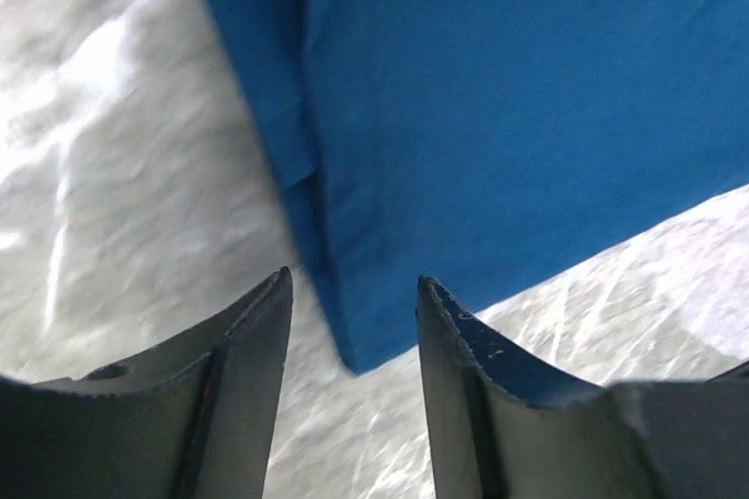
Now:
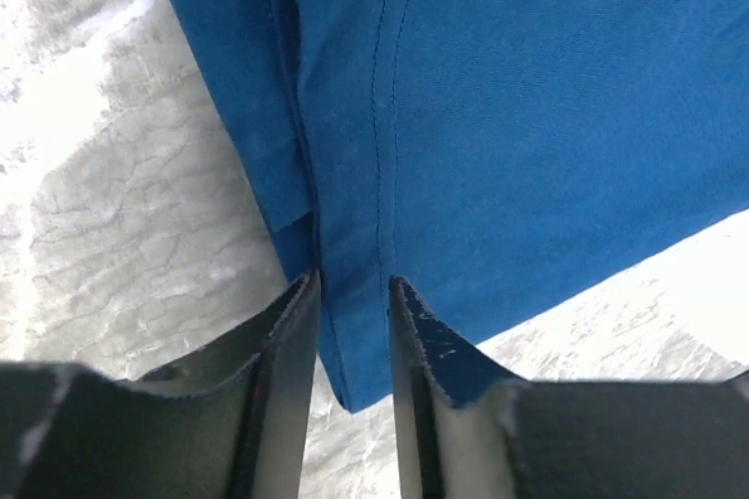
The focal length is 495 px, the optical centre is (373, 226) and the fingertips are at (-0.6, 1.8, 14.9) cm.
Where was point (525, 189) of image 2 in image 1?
[513, 162]
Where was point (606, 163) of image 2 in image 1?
[588, 140]
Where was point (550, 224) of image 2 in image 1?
[540, 198]
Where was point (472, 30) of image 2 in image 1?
[457, 7]
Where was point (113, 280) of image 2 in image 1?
[136, 236]
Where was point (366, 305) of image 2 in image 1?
[367, 269]
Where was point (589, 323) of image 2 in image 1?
[582, 303]
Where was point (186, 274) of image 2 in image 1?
[202, 232]
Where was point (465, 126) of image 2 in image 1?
[453, 99]
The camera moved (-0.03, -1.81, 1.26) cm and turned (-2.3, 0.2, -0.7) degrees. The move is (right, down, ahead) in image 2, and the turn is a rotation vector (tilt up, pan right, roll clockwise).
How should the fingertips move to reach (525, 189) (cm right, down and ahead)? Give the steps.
Same point in image 1: (513, 162)
Lens distortion: small
With the camera's turn undone = (513, 162) rotated by (2.3, -0.2, 0.7) degrees = (513, 143)
Parallax in y = 143 - 189 = -46 px
Pixels from centre = 143 - 226 = -83 px
Depth = (focal length * move down - pixels from centre * move ahead) / parallax = (495 * (-1.81) - (-83) * 1.26) / (-46) = (-895.95 - (-104.58)) / (-46) = -791.37 / (-46) = 17.2 cm
Right of the camera = (x - centre x) * depth / focal length = (525 - 373) * 17.2 / 495 = 5.3 cm
Down from the camera = (y - centre y) * depth / focal length = (189 - 226) * 17.2 / 495 = -1.3 cm
From the fingertips = (right, down, depth) - fingertips = (5.3, -1.3, 17.2) - (-0.6, 1.8, 14.9) = (5.9, -3.1, 2.3) cm
Would closing now pinch that exact spot? no
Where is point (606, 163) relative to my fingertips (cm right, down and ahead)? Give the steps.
Same point in image 1: (588, 140)
Lens distortion: small
With the camera's turn undone = (588, 140) rotated by (2.3, -0.2, 0.7) degrees = (589, 122)
Parallax in y = 122 - 163 = -41 px
Pixels from centre = 122 - 226 = -104 px
Depth = (focal length * move down - pixels from centre * move ahead) / parallax = (495 * (-1.81) - (-104) * 1.26) / (-41) = (-895.95 - (-131.04)) / (-41) = -764.91 / (-41) = 18.7 cm
Right of the camera = (x - centre x) * depth / focal length = (606 - 373) * 18.7 / 495 = 8.8 cm
Down from the camera = (y - centre y) * depth / focal length = (163 - 226) * 18.7 / 495 = -2.4 cm
From the fingertips = (right, down, depth) - fingertips = (8.8, -2.4, 18.7) - (-0.6, 1.8, 14.9) = (9.4, -4.2, 3.8) cm
Would closing now pinch that exact spot? no
